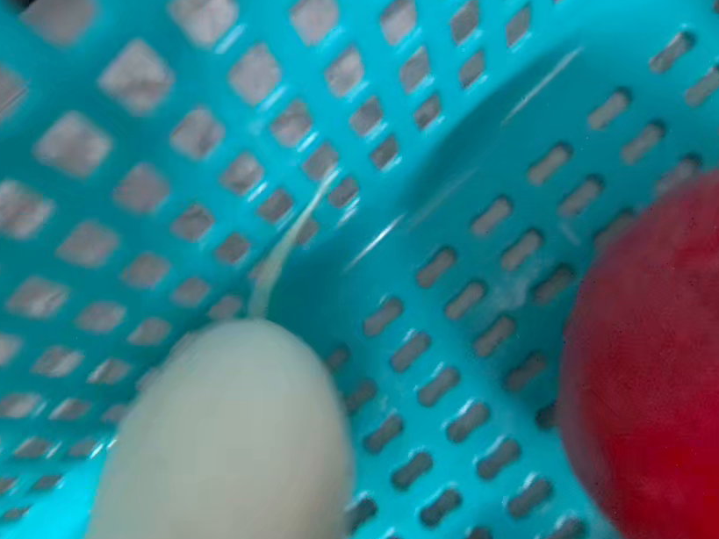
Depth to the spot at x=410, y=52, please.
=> 0.096 meters
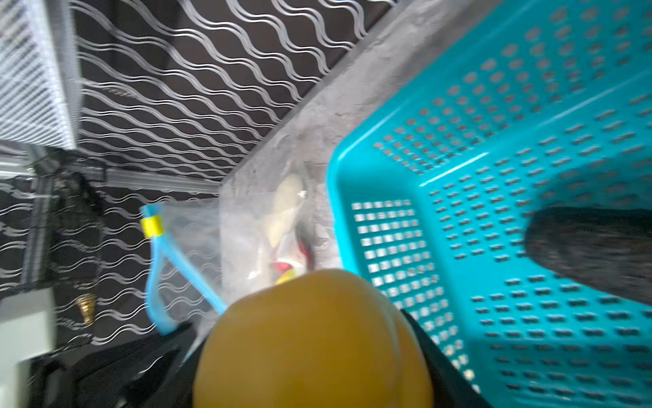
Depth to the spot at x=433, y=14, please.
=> 0.252 meters
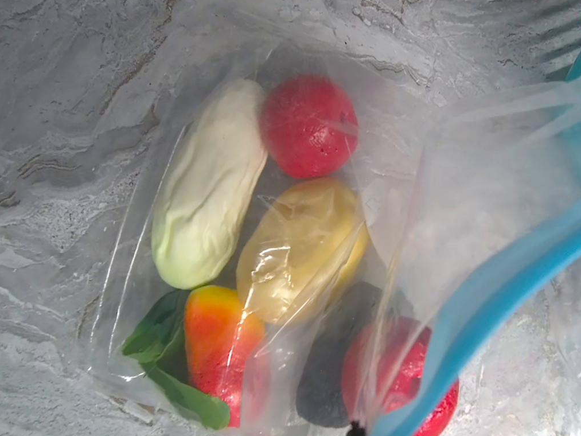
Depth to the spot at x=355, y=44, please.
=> 0.292 meters
